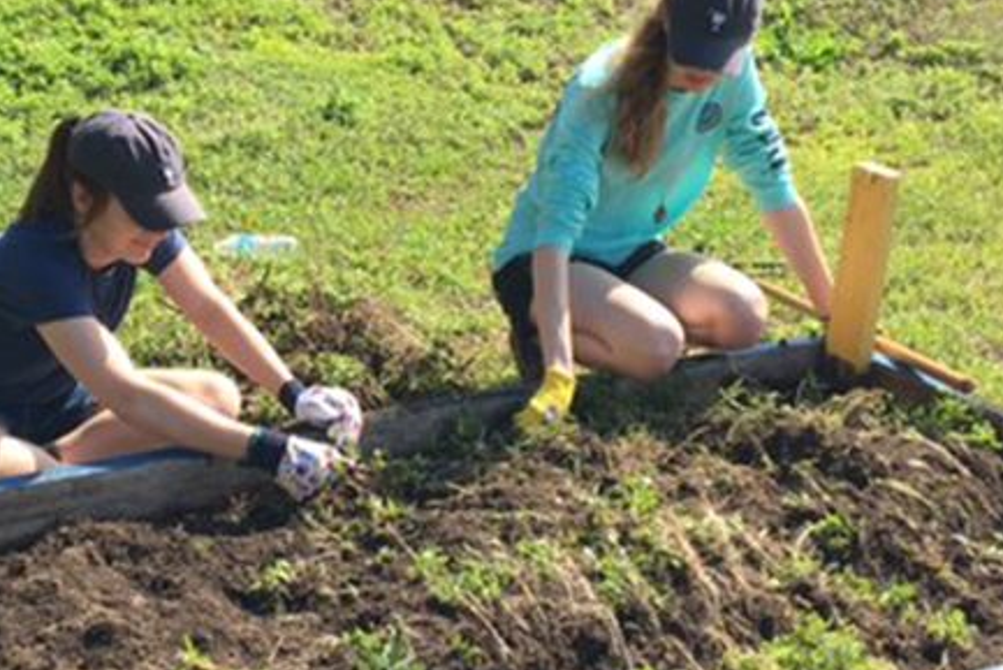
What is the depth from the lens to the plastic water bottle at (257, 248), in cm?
711.5
